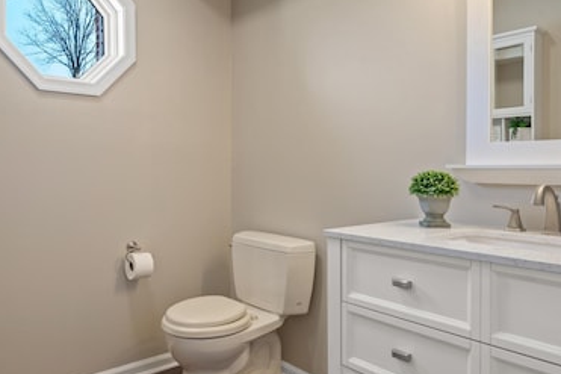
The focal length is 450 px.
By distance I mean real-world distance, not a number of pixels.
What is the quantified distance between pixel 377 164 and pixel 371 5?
722mm

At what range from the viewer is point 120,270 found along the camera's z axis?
7.63ft

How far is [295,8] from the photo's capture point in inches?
94.3

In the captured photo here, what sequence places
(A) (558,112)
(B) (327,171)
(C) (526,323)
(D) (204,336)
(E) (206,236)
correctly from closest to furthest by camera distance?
(C) (526,323) < (A) (558,112) < (D) (204,336) < (B) (327,171) < (E) (206,236)

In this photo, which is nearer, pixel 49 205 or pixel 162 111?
pixel 49 205

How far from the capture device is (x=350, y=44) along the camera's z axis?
85.7 inches

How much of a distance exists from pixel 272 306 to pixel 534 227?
1.16 m

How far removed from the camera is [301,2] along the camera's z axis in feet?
7.76

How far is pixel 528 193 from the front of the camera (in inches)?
67.8

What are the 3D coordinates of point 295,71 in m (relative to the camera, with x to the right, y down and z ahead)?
(0.07, -0.62, 2.41)

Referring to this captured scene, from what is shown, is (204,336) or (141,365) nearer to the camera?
(204,336)

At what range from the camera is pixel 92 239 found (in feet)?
7.26

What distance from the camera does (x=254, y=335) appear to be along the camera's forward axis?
2119 mm

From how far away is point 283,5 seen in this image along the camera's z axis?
2.46m

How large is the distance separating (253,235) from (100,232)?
0.81 m

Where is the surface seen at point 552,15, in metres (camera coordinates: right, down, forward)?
(0.90, -0.58, 1.65)

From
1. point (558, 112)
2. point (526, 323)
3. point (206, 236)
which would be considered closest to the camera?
point (526, 323)

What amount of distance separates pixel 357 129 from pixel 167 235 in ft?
3.94

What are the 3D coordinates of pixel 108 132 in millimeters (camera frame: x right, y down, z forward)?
(-919, -290, 2254)

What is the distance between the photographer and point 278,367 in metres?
2.41

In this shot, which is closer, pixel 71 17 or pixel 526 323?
pixel 526 323

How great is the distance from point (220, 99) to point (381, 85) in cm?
108

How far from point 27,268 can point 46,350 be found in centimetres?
42
